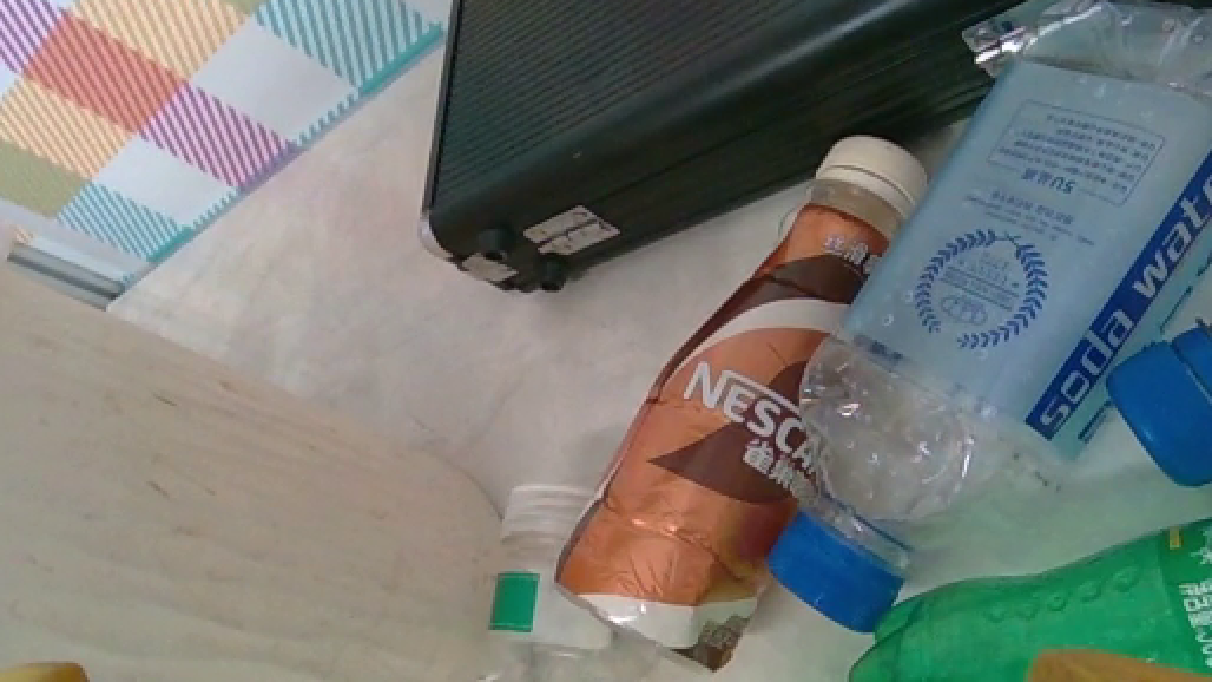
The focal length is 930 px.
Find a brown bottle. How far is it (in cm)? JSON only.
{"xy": [710, 473], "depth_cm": 24.7}
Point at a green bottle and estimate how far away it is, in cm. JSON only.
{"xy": [1203, 598], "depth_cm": 15.8}
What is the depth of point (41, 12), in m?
0.613
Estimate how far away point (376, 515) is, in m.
0.318
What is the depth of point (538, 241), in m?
0.365
